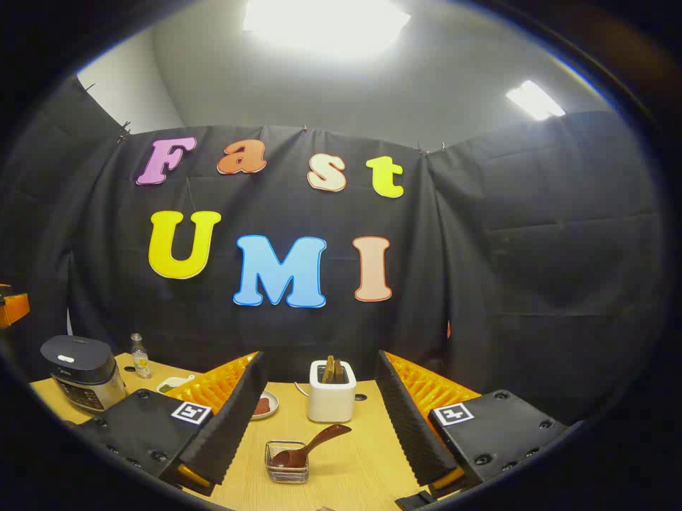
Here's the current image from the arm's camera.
Point [478, 385] lies at roughly 0.623 metres from the camera.
Looking at point [349, 157] and point [437, 129], what sits nearer the lens is point [349, 157].
The segment joining point [273, 236] and point [478, 385] has a length of 1.098 metres.
Looking through the camera, point [273, 236] is about 0.907 metres away.
Measured point to point, point [349, 157] and point [449, 171] are 0.558 metres apart.
Relative to the camera, point [370, 213] sits at a depth of 1.048 metres.
